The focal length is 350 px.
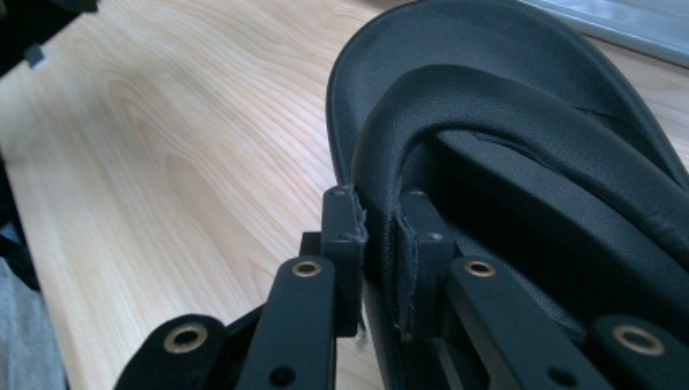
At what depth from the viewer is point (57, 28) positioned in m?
0.437

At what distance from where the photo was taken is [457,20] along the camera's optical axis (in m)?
0.168

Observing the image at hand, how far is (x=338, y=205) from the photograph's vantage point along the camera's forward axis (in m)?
0.093

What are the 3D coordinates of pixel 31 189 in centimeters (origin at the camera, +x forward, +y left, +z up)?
(30.8, 27.4, 0.5)

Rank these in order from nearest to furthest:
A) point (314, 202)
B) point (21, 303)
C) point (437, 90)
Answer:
point (437, 90) < point (314, 202) < point (21, 303)

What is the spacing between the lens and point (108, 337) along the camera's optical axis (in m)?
0.216

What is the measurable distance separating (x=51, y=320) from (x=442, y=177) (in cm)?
27.2

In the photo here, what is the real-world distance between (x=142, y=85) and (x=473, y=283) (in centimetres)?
35.9

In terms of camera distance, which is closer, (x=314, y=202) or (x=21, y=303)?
(x=314, y=202)

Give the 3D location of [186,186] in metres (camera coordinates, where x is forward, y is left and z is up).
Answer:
(0.253, 0.113, 0.006)

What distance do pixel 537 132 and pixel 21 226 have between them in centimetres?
38.7

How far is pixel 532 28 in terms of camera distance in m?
0.163

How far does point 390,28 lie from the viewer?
17.3cm

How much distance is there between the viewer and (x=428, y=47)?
0.551ft

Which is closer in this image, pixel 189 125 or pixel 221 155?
pixel 221 155

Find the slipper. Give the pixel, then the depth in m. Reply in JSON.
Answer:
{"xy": [528, 106], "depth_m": 0.114}

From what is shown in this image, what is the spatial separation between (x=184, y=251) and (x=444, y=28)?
20.0cm

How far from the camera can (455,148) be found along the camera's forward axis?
124 mm
